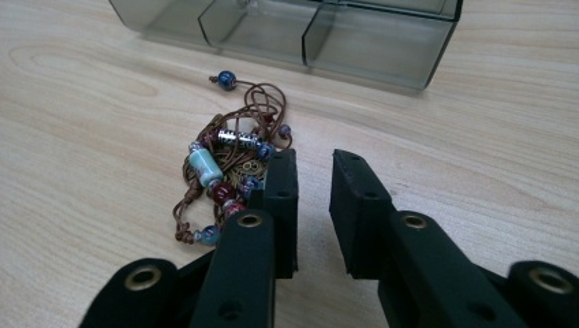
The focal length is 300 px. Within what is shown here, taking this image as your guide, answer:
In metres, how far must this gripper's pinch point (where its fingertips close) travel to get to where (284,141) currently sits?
0.04

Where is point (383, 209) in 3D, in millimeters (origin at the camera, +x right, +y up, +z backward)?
(23, -11, -73)

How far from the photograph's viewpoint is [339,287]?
106 mm

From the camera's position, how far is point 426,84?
5.43 inches

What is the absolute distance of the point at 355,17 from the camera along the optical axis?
18.6 centimetres

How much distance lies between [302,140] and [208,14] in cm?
8.3

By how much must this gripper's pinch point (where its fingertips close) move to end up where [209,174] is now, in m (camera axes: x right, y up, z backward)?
(-0.041, 0.002, -0.009)

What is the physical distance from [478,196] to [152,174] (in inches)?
5.59

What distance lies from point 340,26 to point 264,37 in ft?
0.16

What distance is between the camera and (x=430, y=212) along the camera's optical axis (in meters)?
0.12

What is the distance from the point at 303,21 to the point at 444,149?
0.384 feet

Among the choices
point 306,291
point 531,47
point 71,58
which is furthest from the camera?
point 71,58

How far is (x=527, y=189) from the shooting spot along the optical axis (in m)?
0.12

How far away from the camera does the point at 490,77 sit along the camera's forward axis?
15.2cm

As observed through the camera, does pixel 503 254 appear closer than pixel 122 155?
Yes

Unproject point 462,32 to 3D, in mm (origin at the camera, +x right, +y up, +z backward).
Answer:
(102, 77, -173)

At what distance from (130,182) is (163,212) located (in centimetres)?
2.5

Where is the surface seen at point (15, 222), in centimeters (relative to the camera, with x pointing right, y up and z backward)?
(-12.1, -2.6, -13.0)

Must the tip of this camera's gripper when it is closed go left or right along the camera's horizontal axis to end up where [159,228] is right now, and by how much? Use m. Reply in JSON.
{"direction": "left", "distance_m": 0.063}

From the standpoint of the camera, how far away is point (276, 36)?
0.585 ft

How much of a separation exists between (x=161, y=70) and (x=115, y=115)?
3.9 centimetres

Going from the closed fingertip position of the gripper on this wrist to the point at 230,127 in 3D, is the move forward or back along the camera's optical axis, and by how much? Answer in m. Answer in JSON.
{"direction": "forward", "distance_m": 0.036}

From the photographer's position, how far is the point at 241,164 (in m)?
0.13

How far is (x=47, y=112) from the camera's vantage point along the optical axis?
0.545 feet

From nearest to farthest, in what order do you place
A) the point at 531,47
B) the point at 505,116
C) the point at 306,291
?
the point at 306,291 < the point at 505,116 < the point at 531,47
